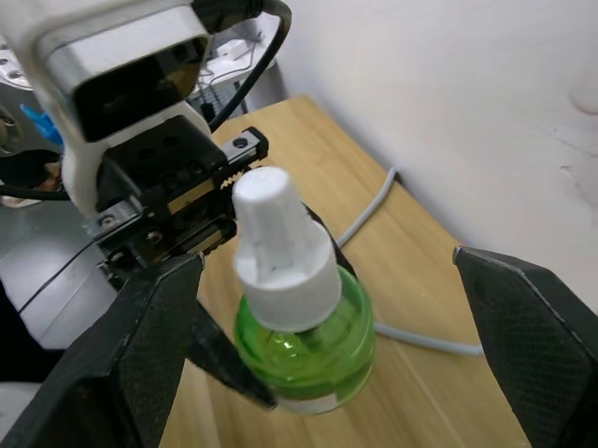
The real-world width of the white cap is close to 3 centimeters.
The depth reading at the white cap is 10 centimeters.
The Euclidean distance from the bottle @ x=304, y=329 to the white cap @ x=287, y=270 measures 2 centimeters.
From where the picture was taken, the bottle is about 11 centimeters away.
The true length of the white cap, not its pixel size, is 5 centimeters.
